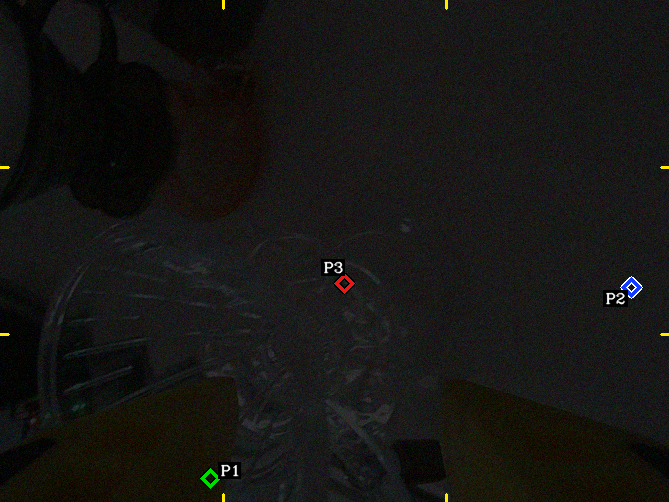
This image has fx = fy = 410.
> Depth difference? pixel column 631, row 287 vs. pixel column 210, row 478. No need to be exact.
~140 millimetres.
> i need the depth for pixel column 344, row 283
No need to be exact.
~288 millimetres.
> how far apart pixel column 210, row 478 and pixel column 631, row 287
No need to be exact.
~231 millimetres.
